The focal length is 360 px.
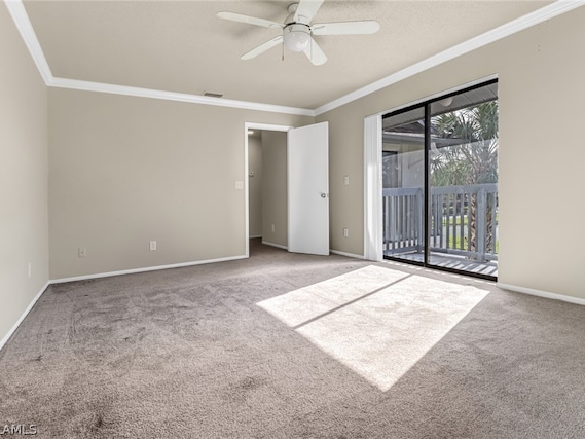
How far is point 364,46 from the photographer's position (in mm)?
3532

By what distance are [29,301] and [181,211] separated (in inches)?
86.7

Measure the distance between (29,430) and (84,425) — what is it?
205mm

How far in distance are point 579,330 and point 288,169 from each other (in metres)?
4.43

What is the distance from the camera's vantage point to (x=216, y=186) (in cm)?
527

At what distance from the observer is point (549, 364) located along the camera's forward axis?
1901mm

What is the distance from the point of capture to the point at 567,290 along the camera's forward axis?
2.96 metres

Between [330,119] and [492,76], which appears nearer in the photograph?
[492,76]

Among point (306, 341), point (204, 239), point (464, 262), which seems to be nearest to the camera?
point (306, 341)

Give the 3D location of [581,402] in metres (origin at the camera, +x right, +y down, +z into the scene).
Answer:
(1.24, 0.79, 1.55)

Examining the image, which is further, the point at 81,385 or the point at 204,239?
the point at 204,239

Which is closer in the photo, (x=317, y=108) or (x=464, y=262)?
(x=464, y=262)

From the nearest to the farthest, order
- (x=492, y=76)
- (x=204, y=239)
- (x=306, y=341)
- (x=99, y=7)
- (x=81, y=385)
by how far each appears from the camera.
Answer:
(x=81, y=385), (x=306, y=341), (x=99, y=7), (x=492, y=76), (x=204, y=239)

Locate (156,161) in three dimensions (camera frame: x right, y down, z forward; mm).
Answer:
(-1800, -765, 4792)

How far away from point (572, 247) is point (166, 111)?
4709mm

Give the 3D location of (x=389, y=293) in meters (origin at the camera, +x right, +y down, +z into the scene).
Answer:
(0.90, 0.69, 3.34)

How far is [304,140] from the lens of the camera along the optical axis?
5.76m

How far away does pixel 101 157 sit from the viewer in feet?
14.6

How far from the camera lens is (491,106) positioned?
12.3ft

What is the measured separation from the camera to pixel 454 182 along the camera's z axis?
4.25 meters

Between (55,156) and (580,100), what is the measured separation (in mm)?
5185

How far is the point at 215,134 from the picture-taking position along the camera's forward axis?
206 inches

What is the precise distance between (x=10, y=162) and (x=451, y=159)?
425cm
